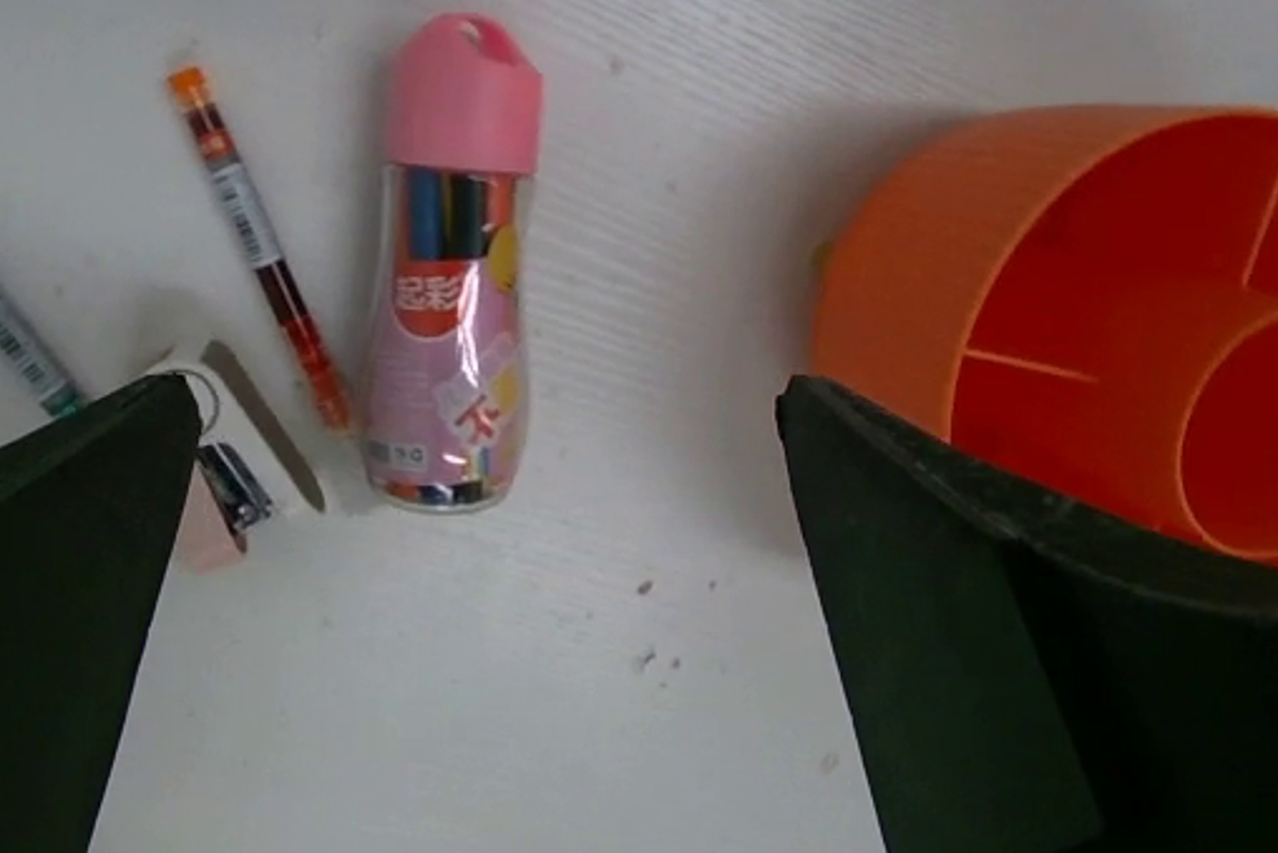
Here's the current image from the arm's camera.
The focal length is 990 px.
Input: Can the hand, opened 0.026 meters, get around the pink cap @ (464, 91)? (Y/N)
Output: N.
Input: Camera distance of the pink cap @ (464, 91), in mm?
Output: 252 millimeters.
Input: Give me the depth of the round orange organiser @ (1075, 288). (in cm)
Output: 26.3 centimeters.
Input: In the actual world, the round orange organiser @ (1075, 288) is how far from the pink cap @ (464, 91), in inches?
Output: 6.8 inches.
